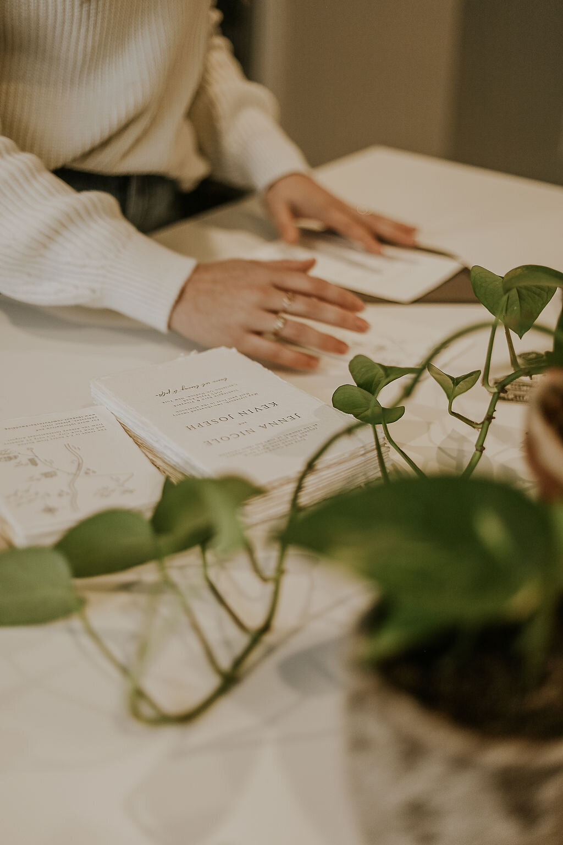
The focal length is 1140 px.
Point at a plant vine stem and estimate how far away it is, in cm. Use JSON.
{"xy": [266, 623], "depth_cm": 69.9}
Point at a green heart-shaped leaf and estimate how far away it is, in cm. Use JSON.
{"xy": [440, 550], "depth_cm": 55.3}
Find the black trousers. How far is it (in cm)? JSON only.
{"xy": [151, 196], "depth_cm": 130.6}
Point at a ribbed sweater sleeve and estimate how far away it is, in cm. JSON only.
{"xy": [239, 121], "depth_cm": 136.9}
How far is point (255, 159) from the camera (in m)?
1.35
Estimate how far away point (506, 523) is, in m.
0.55
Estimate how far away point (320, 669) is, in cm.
69.4
